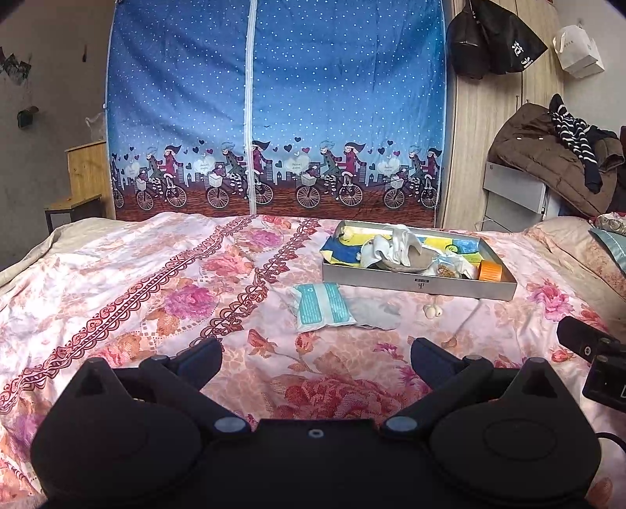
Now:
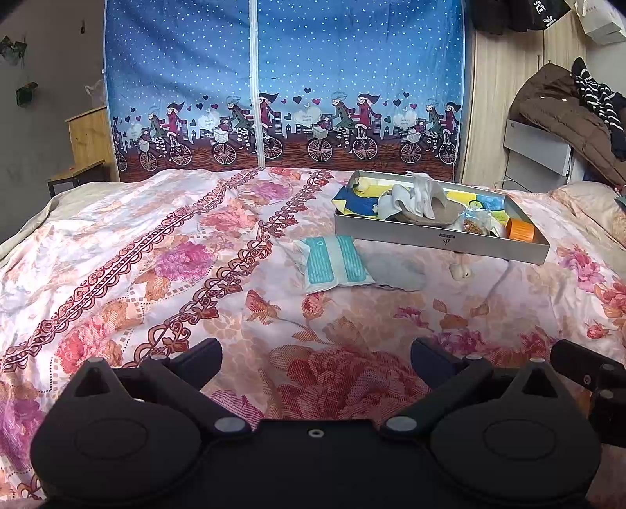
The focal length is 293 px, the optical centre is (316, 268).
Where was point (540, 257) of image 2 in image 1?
[508, 294]
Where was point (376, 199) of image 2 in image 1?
[359, 247]
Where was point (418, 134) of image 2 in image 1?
[400, 180]
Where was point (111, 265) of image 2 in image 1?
[121, 302]
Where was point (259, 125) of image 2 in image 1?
[251, 172]
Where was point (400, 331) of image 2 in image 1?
[378, 362]
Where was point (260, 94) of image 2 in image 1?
[253, 142]
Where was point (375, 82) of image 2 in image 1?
[360, 131]
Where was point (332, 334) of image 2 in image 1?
[321, 366]
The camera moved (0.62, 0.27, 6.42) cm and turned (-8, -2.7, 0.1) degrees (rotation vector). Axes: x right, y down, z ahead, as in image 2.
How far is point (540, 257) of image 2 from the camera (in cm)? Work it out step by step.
In image 1: (508, 294)
Lens distortion: too large to triangulate
Estimated depth ≈ 39.8 cm
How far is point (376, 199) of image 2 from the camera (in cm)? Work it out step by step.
In image 1: (359, 247)
Lens distortion: small
Without the rotation = (359, 247) rotated by (8, 2.7, -0.1) degrees = (374, 205)
Shift in y = 205 - 199 = 6 px, too small to triangulate
Estimated depth ≈ 62.0 cm
